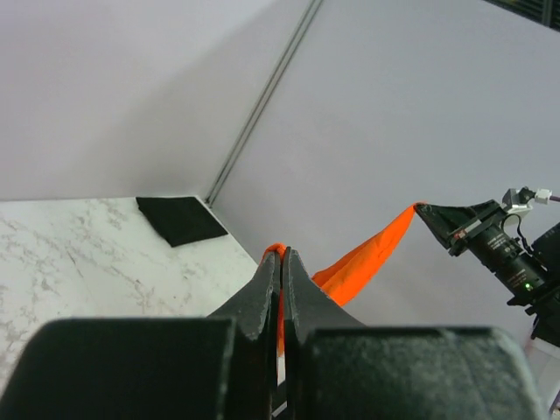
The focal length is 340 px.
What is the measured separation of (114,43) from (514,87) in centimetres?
91.3

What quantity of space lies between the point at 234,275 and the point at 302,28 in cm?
79.5

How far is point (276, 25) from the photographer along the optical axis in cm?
100.7

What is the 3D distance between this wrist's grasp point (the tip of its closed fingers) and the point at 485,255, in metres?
0.49

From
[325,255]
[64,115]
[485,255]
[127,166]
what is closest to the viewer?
[485,255]

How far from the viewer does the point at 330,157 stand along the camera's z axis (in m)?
1.05

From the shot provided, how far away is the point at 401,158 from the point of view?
0.94 metres

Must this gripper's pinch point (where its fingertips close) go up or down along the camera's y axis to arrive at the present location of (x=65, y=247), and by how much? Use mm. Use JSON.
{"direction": "down", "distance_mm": 65}

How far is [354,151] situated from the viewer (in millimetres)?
1008

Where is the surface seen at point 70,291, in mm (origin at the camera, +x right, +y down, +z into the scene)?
(-452, 169, 714)

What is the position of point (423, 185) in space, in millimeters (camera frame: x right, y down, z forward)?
(369, -68, 908)

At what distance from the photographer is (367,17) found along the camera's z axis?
97.1 cm

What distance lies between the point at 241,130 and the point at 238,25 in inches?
14.25

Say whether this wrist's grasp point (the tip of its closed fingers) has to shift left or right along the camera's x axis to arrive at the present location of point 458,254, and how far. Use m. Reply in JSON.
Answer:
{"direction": "right", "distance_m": 0.284}

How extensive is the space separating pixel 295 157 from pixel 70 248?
681 millimetres

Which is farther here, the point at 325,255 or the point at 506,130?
the point at 325,255

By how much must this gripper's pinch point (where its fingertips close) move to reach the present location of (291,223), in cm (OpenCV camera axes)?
(2.4, 2.1, 98.8)

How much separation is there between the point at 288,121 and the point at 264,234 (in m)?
0.40

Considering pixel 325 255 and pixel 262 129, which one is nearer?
pixel 325 255

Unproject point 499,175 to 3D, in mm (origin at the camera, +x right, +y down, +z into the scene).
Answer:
(515, -87, 816)

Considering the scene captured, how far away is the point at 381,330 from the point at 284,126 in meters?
1.14

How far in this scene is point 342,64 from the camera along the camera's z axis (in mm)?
1017

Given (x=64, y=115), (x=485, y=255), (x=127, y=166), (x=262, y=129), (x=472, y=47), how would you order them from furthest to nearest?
(x=262, y=129) → (x=127, y=166) → (x=472, y=47) → (x=64, y=115) → (x=485, y=255)

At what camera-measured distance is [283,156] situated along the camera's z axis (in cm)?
114.5

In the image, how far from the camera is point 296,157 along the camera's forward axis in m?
1.12

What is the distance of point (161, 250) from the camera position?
950 mm
